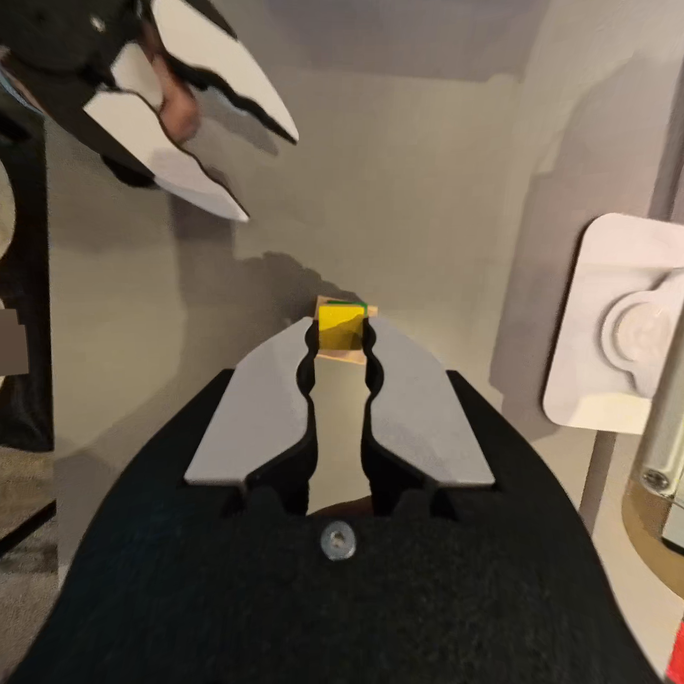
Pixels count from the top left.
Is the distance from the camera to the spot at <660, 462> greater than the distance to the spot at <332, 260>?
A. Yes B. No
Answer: B.
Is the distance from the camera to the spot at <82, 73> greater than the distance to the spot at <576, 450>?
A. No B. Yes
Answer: A.
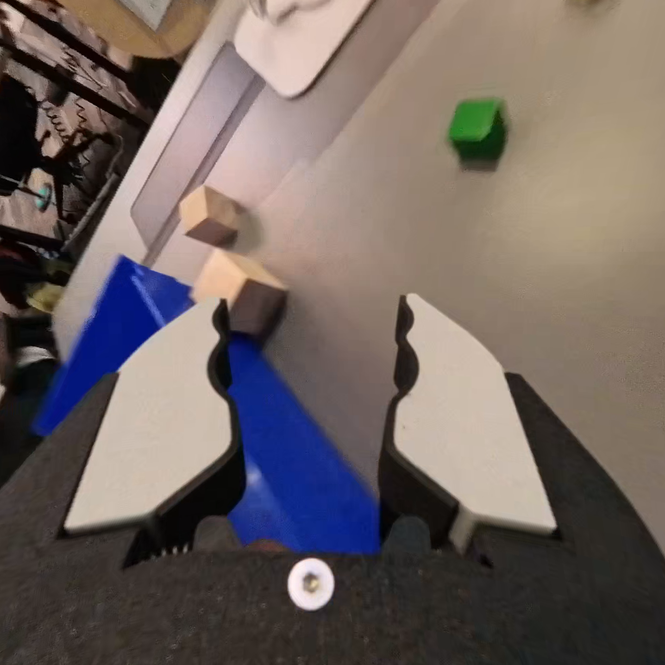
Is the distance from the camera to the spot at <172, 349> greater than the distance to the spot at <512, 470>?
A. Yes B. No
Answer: A.
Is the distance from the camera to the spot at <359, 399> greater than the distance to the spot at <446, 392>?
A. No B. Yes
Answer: B.
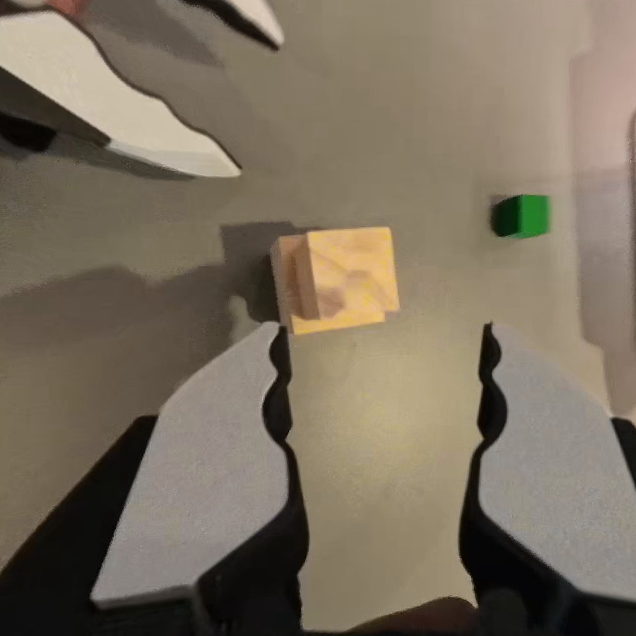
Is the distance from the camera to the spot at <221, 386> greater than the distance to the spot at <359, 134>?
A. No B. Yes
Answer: A.
